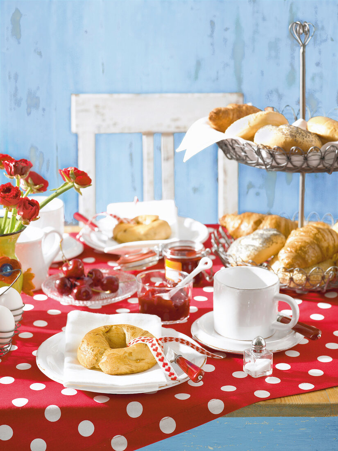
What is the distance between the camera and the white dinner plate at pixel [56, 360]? About 101.7 centimeters.
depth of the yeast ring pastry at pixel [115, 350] About 99.0 centimeters.
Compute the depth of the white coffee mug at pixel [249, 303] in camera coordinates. About 104.8 centimeters.
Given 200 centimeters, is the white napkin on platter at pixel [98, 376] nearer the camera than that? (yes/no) Yes.
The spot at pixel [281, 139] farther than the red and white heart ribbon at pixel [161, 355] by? About 23.0 centimeters.
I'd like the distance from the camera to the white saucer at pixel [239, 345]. About 105.4 centimeters.
